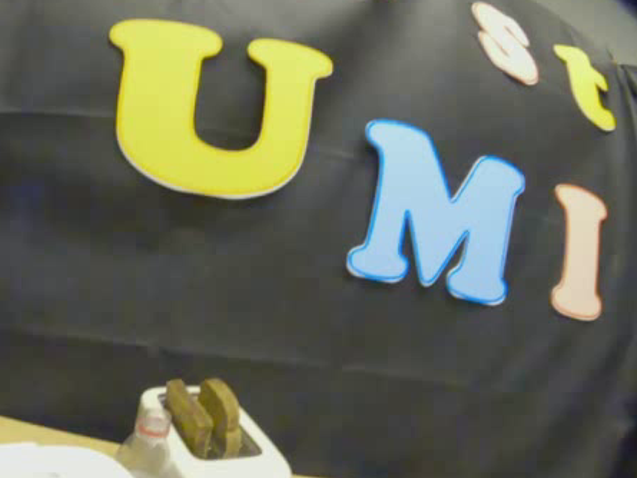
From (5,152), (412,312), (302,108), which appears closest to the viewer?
(5,152)

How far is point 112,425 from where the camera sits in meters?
0.66

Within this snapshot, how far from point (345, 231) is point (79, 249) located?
0.43 metres

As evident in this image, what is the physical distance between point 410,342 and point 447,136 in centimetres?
43.1

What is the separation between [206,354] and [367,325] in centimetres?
28.8

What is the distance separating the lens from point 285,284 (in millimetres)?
749

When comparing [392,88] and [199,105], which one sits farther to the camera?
[392,88]

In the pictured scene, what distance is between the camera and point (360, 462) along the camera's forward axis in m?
0.83

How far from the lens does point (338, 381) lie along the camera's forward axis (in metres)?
0.79

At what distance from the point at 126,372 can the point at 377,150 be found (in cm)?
60.7

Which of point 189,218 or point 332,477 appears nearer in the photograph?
point 189,218

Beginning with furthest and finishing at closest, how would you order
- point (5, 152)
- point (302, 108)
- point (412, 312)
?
1. point (412, 312)
2. point (302, 108)
3. point (5, 152)

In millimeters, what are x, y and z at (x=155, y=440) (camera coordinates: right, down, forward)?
(-145, 218, 376)

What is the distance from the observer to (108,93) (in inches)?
25.55

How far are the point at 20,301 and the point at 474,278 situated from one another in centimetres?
82.1

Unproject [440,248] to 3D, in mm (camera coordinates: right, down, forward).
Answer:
(231, 7, 844)

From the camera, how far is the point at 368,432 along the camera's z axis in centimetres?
82.4

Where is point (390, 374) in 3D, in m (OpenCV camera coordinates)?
(0.147, 0.265, 0.825)

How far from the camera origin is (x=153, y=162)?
664mm

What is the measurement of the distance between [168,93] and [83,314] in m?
0.43

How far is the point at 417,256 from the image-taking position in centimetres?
83.1

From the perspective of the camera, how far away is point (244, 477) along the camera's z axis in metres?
0.40
